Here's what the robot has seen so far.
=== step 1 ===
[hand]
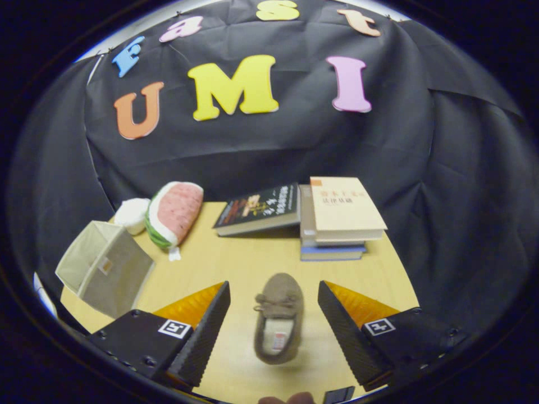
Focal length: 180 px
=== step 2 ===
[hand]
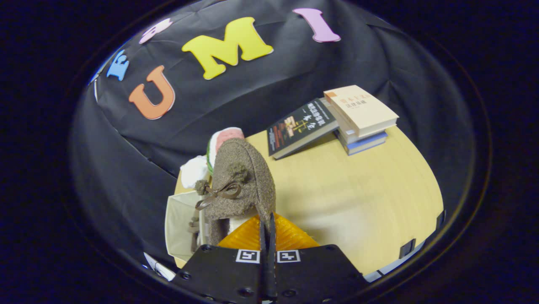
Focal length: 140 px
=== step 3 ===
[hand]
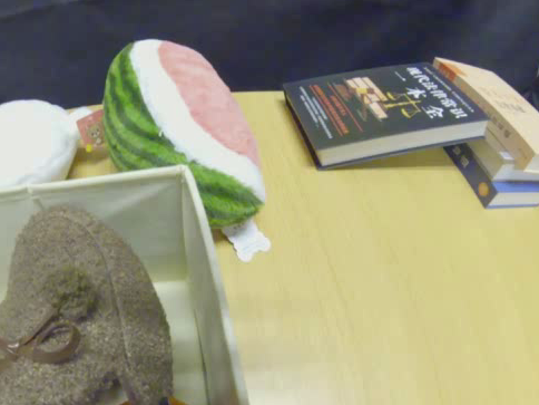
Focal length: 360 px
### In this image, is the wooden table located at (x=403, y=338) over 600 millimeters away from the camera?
No

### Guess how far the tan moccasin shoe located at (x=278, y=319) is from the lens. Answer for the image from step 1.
274 millimeters or so.

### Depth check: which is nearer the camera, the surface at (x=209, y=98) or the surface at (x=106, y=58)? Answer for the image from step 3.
The surface at (x=209, y=98), by the look of it.

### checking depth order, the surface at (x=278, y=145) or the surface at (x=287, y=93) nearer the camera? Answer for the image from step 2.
The surface at (x=278, y=145) is closest.

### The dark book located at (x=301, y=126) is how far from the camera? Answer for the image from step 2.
It's 454 millimeters away.

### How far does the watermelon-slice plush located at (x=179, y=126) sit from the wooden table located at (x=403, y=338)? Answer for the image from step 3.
That's roughly 305 millimeters.

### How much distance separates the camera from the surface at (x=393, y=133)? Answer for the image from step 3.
The surface at (x=393, y=133) sits about 438 millimeters away.

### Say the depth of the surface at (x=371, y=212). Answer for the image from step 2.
I'd estimate 251 millimeters.

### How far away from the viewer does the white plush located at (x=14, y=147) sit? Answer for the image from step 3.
Close to 298 millimeters.

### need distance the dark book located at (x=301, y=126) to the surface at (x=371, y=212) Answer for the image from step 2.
383 millimeters

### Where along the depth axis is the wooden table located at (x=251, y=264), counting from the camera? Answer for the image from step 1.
424 millimeters, roughly.

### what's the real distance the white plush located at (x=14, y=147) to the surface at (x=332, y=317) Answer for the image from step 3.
Close to 373 millimeters.

